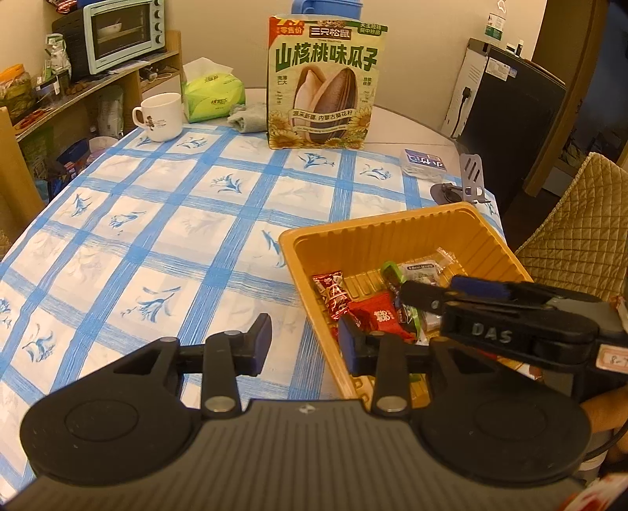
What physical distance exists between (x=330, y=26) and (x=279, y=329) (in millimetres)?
441

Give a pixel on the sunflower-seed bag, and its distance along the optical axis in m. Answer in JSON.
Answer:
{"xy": [324, 84], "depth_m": 0.443}

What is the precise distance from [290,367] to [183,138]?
49.7 centimetres

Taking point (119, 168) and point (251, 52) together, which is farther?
point (251, 52)

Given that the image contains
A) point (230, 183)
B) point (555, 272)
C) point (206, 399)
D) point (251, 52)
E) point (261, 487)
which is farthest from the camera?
point (251, 52)

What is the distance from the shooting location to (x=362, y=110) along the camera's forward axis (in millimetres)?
492

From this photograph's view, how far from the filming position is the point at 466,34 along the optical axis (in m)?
0.752

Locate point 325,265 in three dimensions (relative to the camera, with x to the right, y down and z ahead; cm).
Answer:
(2.1, 1.8, 31.9)

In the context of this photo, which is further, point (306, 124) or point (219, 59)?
point (219, 59)

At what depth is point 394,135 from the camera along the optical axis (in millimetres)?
638

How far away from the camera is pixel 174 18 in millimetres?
946

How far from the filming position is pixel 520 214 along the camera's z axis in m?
1.885

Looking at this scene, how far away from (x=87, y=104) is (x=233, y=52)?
2.509ft

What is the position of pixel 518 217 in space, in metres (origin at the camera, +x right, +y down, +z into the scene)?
(1.679, -0.246, 1.861)

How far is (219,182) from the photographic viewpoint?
1.452 feet

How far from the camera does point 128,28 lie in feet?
2.605

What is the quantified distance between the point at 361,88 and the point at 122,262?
0.466m

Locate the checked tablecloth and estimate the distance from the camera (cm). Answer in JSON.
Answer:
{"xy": [165, 220], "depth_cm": 37.4}

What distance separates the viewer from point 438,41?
2.678ft
